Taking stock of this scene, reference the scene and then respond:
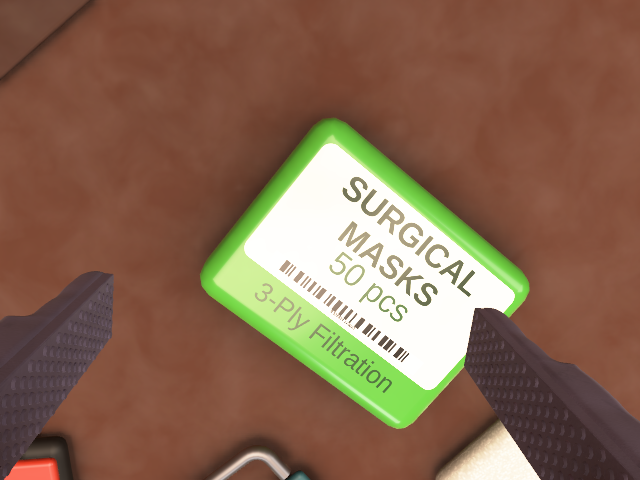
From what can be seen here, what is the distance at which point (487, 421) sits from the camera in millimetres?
430

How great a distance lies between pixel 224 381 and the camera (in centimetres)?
41.1

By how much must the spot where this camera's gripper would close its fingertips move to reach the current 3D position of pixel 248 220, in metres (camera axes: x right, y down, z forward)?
(-0.035, -0.042, 0.144)

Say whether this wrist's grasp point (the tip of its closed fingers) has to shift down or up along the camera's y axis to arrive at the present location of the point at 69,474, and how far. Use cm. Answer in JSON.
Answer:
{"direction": "down", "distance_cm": 13.9}

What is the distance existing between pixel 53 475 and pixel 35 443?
0.087ft

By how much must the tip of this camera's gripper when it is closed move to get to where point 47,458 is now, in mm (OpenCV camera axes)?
(-180, 122, 188)

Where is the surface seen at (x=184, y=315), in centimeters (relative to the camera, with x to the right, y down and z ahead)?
(-9.5, 5.3, 39.8)

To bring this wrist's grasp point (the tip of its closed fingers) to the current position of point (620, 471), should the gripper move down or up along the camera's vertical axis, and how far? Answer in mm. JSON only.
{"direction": "down", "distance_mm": 18}

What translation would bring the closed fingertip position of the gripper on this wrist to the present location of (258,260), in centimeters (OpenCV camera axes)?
(-2.9, -1.7, 14.5)

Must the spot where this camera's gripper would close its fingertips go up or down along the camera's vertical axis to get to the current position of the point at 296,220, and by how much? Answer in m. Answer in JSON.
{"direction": "up", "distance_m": 0.041}

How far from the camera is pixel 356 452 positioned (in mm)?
430

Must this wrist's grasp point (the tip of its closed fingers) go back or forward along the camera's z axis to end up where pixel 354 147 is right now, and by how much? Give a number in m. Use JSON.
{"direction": "forward", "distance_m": 0.134}

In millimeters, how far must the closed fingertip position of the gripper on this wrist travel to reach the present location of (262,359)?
213

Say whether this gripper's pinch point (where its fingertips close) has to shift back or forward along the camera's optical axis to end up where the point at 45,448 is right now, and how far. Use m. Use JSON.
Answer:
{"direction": "forward", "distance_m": 0.192}

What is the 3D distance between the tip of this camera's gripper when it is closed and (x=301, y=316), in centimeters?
15.6

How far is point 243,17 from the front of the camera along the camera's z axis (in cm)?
35.6

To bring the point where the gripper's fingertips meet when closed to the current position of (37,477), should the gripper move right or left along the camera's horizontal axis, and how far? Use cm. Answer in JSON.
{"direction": "left", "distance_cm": 18.6}

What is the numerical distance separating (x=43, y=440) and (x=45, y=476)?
0.080ft

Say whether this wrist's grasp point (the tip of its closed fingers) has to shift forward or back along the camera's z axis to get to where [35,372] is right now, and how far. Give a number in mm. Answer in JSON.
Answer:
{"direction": "back", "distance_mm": 69}

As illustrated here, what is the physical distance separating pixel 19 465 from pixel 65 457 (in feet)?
0.095
